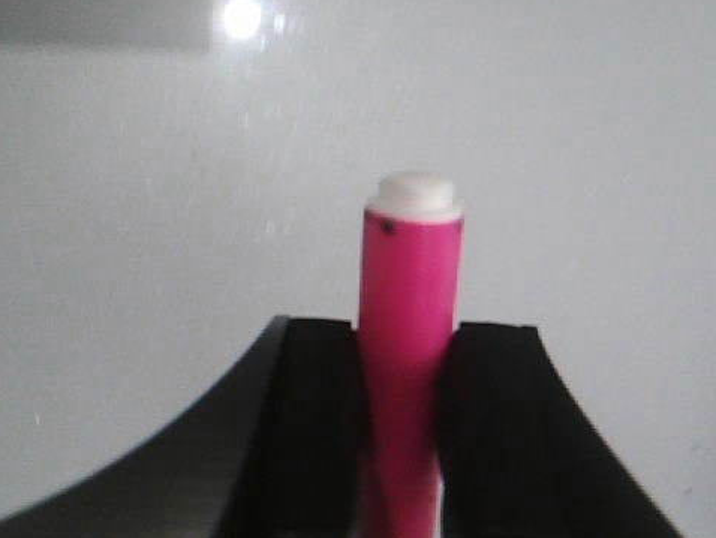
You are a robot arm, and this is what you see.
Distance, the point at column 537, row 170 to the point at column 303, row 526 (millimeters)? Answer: Approximately 191 mm.
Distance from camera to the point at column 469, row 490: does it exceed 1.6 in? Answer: Yes.
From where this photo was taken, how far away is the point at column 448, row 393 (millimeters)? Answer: Approximately 102 mm.
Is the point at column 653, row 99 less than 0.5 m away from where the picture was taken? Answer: Yes.
